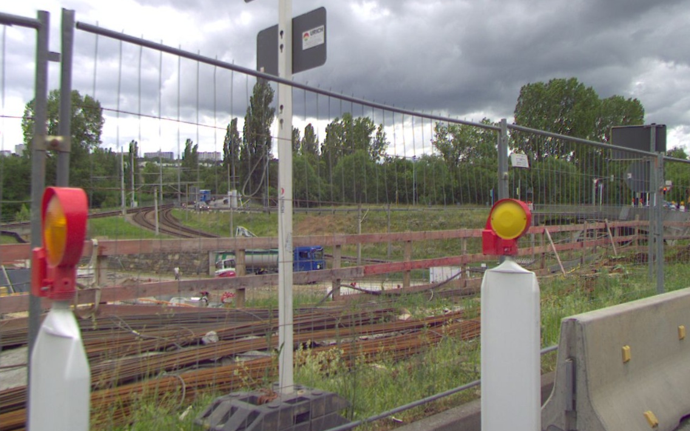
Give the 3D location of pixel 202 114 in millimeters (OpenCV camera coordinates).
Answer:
(-631, -431, 2620)

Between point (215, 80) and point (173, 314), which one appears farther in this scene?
point (173, 314)

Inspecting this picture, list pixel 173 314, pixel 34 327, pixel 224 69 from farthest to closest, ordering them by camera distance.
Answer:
1. pixel 173 314
2. pixel 34 327
3. pixel 224 69

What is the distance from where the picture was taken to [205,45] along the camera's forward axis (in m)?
2.64

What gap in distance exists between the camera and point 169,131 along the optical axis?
2.44 metres

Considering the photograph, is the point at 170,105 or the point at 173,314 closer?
the point at 170,105

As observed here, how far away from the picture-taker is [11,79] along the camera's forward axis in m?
2.00

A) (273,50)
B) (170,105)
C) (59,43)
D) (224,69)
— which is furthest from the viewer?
(273,50)

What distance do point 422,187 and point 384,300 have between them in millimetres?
5104

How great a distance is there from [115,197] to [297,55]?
87.8 inches

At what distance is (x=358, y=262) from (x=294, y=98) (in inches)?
246

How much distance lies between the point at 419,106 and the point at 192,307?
3871cm

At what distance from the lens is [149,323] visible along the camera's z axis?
33678 mm

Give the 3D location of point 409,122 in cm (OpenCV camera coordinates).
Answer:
(40, -57, 386)

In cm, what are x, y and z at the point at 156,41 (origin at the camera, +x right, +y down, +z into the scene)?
(-75, -67, 235)

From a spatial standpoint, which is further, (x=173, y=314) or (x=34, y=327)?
(x=173, y=314)

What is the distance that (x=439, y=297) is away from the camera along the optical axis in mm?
9158

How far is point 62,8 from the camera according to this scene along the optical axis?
207cm

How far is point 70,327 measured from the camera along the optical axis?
30.8 meters

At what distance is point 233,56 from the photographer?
2.71m

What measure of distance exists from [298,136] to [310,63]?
1.36 feet

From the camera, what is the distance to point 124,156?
2.33m

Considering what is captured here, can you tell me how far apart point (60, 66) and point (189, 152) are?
0.59 meters
